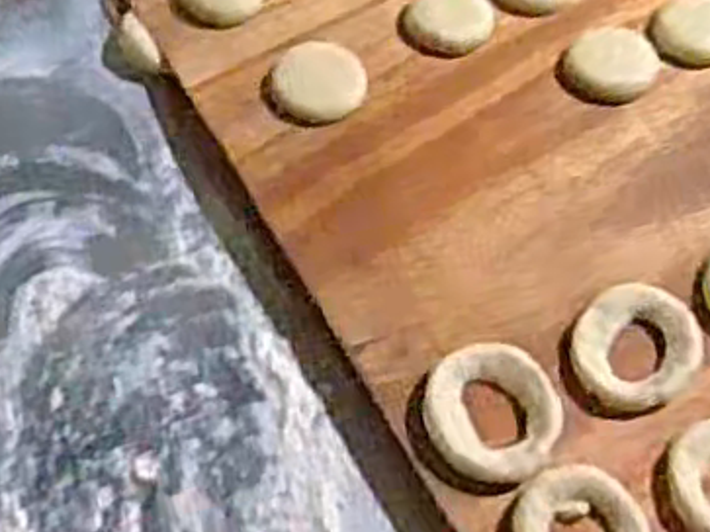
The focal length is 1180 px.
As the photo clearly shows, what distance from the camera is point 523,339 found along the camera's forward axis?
2.081ft

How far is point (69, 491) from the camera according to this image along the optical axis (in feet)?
1.98

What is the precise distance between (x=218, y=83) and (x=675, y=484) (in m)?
0.35

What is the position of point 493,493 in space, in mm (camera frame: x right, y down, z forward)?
(68, 111, 574)

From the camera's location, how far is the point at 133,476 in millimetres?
610

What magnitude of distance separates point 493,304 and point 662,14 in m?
0.23

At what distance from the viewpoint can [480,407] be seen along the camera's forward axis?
596 mm

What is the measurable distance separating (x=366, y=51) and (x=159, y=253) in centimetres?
17.8

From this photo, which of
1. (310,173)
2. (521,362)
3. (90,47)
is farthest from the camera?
(90,47)

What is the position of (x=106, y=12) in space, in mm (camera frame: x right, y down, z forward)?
(-161, -164, 763)

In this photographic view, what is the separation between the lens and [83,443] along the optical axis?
619 millimetres

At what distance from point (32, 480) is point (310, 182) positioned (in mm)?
219

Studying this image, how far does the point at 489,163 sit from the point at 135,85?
0.23 meters

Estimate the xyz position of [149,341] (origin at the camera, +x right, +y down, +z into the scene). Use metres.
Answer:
(-0.113, 0.042, 0.651)

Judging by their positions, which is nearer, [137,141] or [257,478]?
[257,478]

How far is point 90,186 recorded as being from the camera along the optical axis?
2.317ft

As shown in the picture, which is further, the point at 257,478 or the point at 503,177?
the point at 503,177

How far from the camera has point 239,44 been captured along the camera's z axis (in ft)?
2.39

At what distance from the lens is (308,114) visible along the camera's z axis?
2.278 ft

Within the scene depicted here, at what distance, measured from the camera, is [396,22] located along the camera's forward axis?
0.73m

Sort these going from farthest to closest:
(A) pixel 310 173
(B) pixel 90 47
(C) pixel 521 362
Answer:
(B) pixel 90 47, (A) pixel 310 173, (C) pixel 521 362

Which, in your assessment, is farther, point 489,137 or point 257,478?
point 489,137

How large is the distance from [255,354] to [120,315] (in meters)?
0.08
